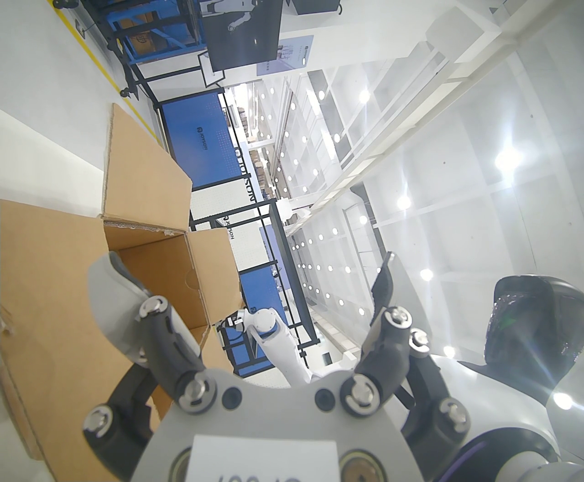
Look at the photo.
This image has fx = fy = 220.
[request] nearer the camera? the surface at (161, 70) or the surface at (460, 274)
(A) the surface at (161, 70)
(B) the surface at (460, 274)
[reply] (A)
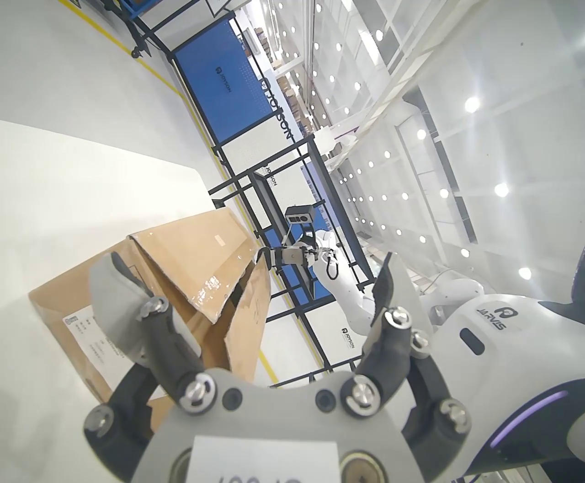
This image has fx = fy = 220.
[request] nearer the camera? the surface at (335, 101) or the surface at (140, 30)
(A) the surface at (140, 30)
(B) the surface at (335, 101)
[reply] (A)
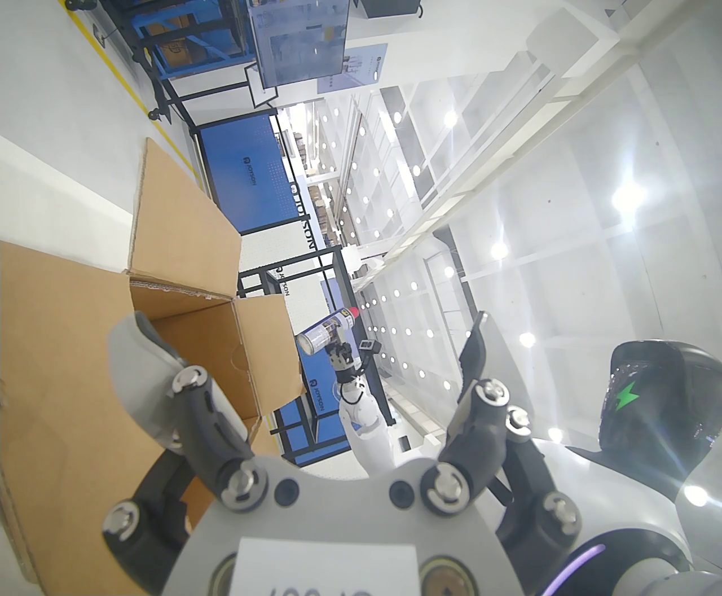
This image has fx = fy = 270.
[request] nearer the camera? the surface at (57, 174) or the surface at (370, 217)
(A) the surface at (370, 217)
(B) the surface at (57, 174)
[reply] (B)
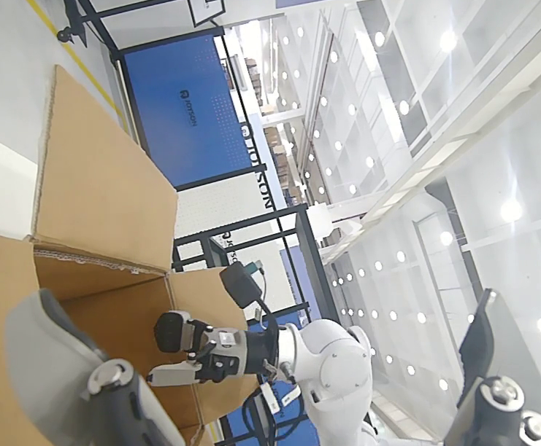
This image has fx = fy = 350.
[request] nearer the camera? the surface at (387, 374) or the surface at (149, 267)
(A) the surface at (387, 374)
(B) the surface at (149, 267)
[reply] (B)
